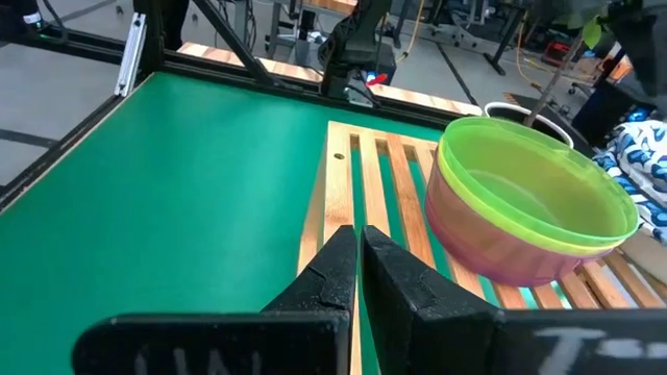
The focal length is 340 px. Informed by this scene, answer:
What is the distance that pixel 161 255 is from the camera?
1.182 ft

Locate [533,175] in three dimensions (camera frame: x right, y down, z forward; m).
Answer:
(0.152, -0.009, 0.256)

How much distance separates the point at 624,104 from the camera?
10.316ft

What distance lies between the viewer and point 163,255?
14.20 inches

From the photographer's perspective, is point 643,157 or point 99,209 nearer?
point 643,157

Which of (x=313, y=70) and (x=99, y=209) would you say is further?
(x=313, y=70)

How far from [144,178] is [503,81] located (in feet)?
15.56

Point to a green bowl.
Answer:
[532,198]

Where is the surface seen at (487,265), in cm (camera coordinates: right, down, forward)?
(9.3, 4.6, 20.3)

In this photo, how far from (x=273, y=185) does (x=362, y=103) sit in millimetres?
336

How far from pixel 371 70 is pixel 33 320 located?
63.3cm

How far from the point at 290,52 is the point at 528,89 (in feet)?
10.22

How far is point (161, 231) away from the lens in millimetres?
384

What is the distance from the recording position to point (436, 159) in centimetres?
22.1

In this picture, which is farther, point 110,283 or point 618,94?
point 618,94

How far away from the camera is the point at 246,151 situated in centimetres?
53.8

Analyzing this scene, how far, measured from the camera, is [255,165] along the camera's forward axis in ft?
1.69

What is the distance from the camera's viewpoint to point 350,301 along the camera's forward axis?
0.208 ft
